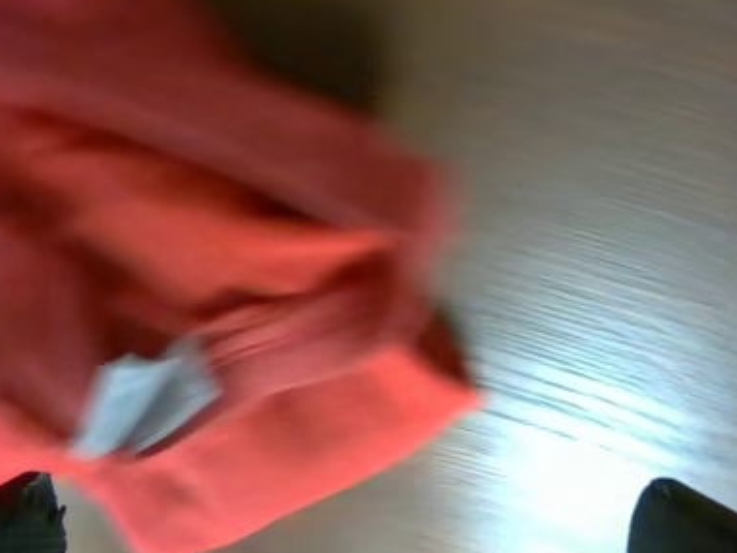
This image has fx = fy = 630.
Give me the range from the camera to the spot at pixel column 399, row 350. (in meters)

0.21 m

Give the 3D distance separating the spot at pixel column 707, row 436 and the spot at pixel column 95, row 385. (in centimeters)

21 cm

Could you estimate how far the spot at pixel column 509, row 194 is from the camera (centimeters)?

20 cm

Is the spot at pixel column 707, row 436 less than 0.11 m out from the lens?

no

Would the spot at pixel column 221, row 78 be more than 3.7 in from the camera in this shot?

yes

